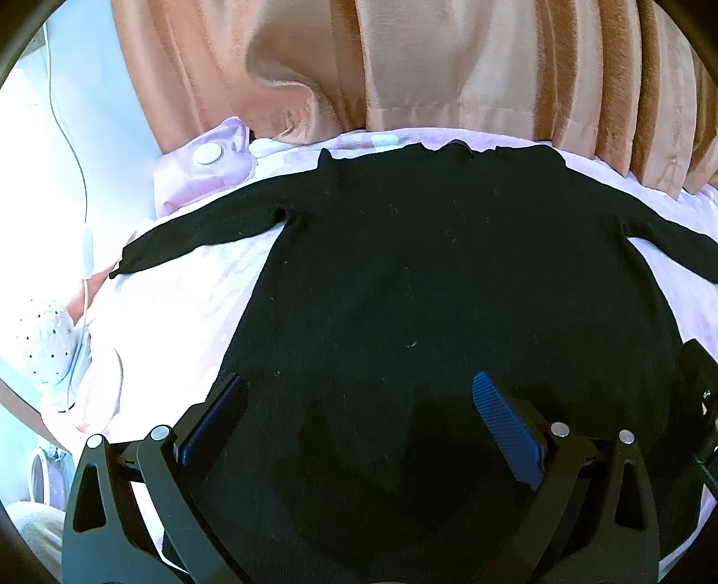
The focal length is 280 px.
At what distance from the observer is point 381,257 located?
0.23m

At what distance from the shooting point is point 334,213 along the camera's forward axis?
290 millimetres

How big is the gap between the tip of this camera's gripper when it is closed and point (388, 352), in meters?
0.05

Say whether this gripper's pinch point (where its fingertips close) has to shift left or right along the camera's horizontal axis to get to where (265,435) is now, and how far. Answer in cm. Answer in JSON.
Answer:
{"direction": "left", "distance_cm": 5.4}

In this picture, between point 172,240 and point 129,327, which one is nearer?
point 129,327

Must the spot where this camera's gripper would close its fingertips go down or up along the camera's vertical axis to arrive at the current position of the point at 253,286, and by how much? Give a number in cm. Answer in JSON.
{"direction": "up", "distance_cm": 4.4}

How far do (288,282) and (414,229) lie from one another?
0.12m

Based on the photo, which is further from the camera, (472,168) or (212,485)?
(472,168)

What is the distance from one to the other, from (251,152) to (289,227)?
0.921 ft

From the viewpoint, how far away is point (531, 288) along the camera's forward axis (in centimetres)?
17.8

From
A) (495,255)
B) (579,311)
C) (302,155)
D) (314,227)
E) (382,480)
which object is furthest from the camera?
(302,155)

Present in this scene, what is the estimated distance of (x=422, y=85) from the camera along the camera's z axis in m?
0.33

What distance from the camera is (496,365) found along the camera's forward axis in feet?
0.49

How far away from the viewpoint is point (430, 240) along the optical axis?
9.21 inches

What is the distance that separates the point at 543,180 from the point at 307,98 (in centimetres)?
37.5

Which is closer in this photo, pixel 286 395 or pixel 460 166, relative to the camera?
pixel 286 395

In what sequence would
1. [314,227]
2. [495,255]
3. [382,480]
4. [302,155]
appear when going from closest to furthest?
[382,480]
[495,255]
[314,227]
[302,155]

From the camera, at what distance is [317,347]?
18.3 centimetres

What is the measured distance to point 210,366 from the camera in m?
0.19

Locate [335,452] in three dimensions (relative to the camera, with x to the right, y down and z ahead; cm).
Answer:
(-1.1, 8.5, 13.4)

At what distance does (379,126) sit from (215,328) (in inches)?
15.75

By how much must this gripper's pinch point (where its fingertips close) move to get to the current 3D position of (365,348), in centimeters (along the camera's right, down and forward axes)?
(0.7, -0.1, 4.5)

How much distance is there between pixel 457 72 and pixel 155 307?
52.8cm

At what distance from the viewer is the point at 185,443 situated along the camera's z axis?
63mm

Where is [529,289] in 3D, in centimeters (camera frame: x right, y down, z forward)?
(13.0, -0.5, 17.7)

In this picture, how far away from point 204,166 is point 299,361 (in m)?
0.44

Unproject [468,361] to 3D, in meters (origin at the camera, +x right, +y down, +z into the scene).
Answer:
(0.069, 0.039, 0.155)
